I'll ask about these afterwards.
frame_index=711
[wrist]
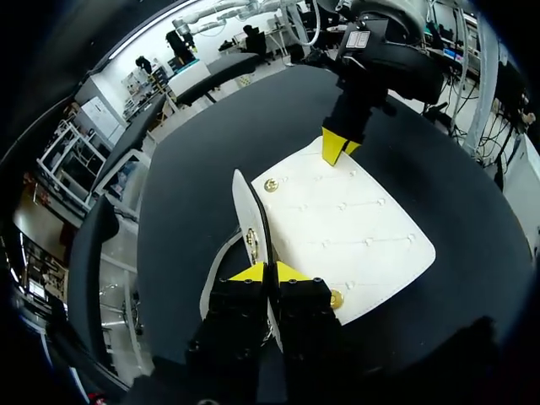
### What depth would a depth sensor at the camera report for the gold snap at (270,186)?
approx. 8.4 inches

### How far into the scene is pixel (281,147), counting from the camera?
approx. 12.6 inches

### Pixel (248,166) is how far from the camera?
approx. 12.8 inches

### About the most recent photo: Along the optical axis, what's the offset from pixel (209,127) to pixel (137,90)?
approx. 105.2 inches

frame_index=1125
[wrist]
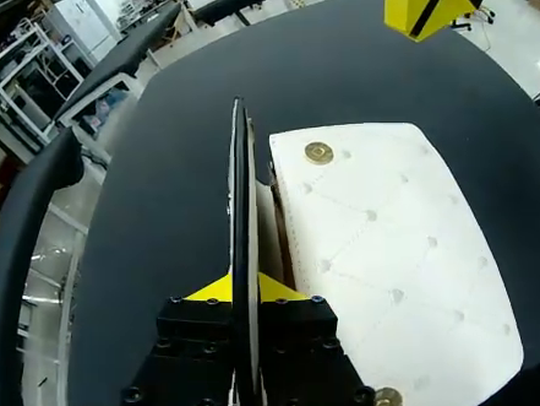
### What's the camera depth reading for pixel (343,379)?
approx. 2.2 inches

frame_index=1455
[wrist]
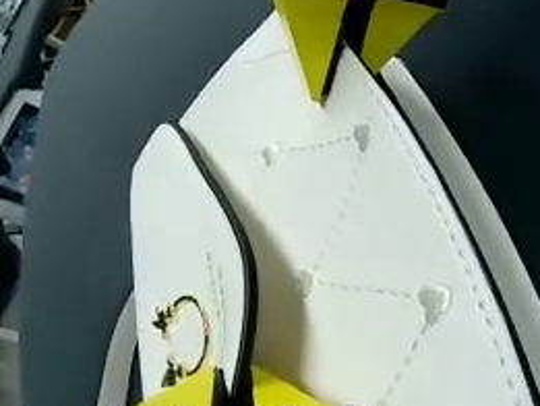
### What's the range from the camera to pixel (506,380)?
approx. 2.8 inches

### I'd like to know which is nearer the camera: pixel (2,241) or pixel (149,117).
pixel (149,117)

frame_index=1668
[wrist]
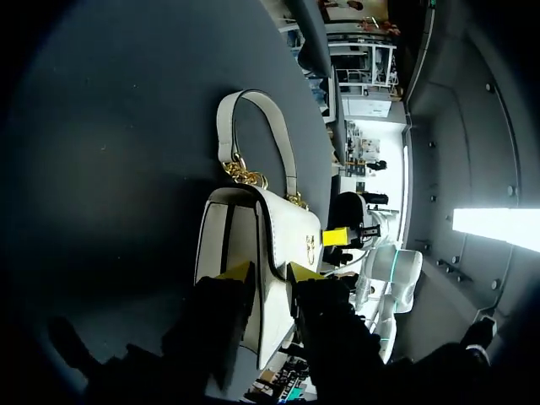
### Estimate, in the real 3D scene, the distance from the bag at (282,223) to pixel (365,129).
approx. 235.8 inches

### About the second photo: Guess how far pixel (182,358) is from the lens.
approx. 2.6 inches

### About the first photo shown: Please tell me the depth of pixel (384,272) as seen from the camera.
approx. 4.7 inches

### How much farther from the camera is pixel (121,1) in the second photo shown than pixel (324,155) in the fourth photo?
109.0 inches

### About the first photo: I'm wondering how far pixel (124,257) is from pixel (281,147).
approx. 90.9 inches

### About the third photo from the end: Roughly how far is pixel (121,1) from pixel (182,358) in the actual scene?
approx. 234.4 inches

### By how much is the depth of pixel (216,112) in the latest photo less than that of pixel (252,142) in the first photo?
9.2 inches

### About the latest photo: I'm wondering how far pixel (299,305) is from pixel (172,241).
approx. 3.4 inches

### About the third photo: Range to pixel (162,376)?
approx. 5.5 inches

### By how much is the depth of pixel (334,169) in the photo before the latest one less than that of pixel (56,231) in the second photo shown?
65.9 inches

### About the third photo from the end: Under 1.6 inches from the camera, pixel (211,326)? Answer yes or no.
no

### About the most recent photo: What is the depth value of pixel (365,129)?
approx. 187.4 inches

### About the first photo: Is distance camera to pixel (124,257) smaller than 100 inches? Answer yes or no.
yes

